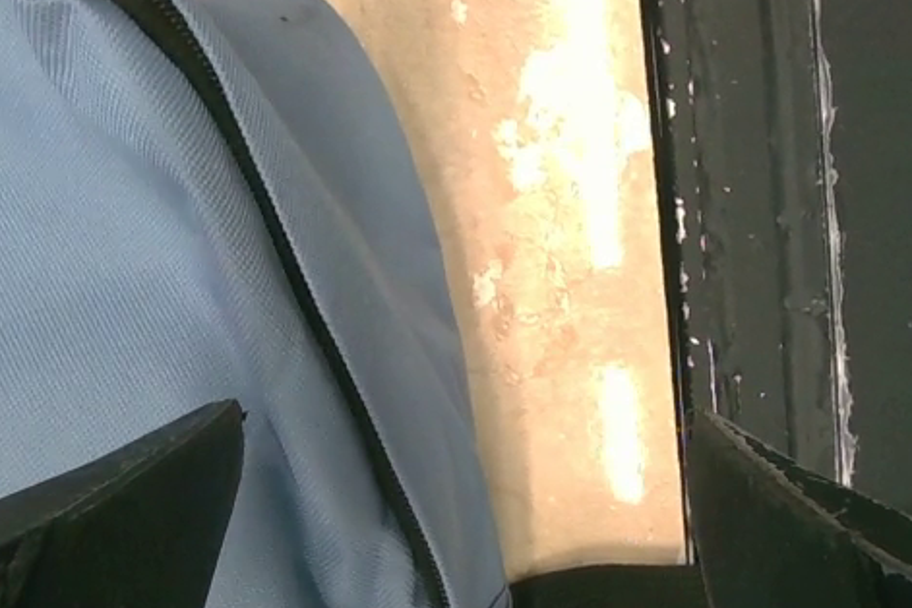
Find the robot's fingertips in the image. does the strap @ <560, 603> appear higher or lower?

lower

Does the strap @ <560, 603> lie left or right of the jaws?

right

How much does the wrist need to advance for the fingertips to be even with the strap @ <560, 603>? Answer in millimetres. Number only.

33

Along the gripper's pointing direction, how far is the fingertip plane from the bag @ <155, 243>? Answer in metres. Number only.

0.050

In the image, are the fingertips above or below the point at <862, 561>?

above

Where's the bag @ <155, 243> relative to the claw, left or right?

left

